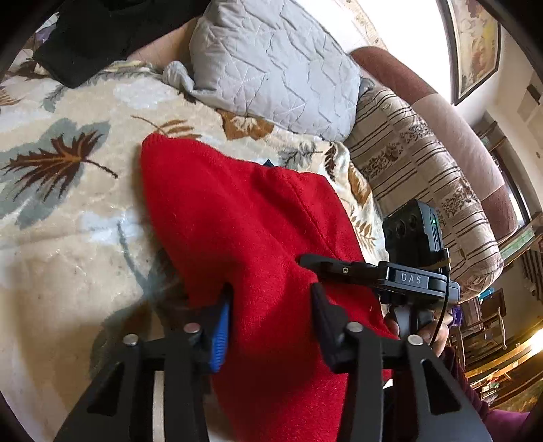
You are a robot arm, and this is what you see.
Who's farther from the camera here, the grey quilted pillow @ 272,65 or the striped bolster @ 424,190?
striped bolster
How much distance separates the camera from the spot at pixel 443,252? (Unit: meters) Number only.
0.152
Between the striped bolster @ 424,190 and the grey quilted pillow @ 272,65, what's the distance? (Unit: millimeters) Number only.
530
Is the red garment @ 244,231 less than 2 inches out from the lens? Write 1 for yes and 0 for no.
0
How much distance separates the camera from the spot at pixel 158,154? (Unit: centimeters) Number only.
15.9
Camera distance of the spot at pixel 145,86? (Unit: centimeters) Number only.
21.8
